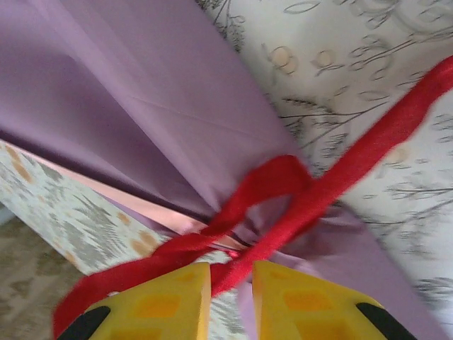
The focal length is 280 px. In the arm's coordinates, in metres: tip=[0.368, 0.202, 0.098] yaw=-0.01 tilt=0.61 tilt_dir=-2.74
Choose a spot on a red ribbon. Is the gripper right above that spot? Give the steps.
Red ribbon: at (282, 176)
Spot straight below the gripper: (307, 161)
Error right in the image ≈ -0.003 m
Error up in the image ≈ 0.010 m (measured in the arm's xy plane; from this camera angle, the point appears below the landing spot)
Image right, in the arm's axes = (cos(yaw), sin(yaw)) = (cos(-0.01), sin(-0.01)) = (1.000, -0.010)
Image up, in the arm's axes = (-sin(yaw), cos(yaw)) = (0.010, 1.000)
Move = error right × image right + error up × image up = -0.003 × (1.000, -0.010) + 0.010 × (0.010, 1.000) = (-0.003, 0.010) m
Target = tip + move = (0.368, 0.202) + (-0.003, 0.010) = (0.365, 0.212) m
Length of the move = √((-0.003)² + 0.010²) = 0.010 m
Lined up (within 0.02 m)? 0.010 < 0.02, so yes
